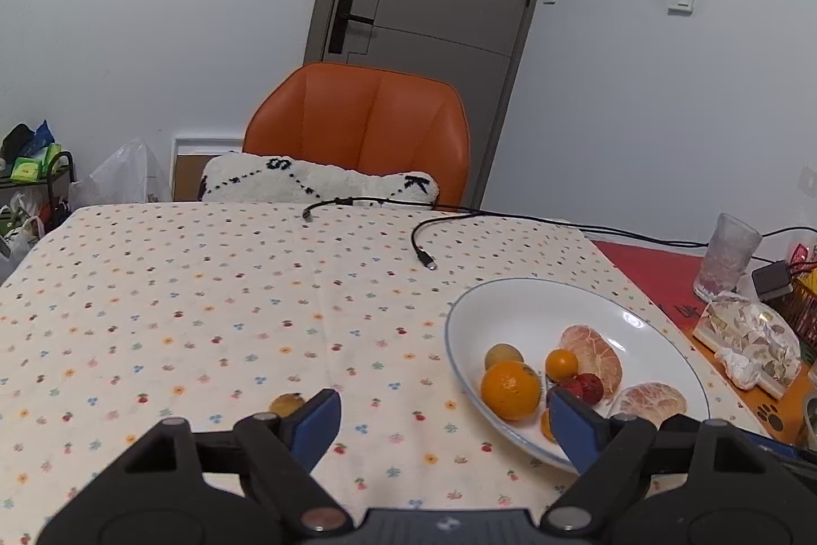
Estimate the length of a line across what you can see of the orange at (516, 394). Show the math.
Actual size ≈ 3.8 cm
Edge pixels: (489, 367), (533, 411)
Apparent size = √((533 - 489)² + (411 - 367)²) = 62 px
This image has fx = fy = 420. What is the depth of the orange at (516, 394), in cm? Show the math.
Distance = focal length × actual size / apparent size = 420 × 3.8 / 62 = 25.7 cm
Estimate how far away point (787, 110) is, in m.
0.610
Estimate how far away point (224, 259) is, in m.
0.346
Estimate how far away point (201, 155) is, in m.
1.297
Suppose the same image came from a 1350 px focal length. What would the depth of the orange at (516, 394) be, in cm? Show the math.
Distance = focal length × actual size / apparent size = 1350 × 3.8 / 62 = 82.7 cm
